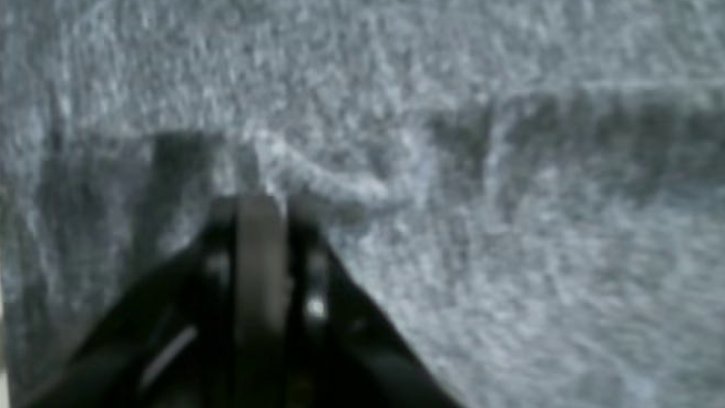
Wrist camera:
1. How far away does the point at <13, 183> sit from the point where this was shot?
139 mm, roughly.
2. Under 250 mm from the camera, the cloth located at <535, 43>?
yes
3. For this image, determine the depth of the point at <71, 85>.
Somewhere near 150 mm.
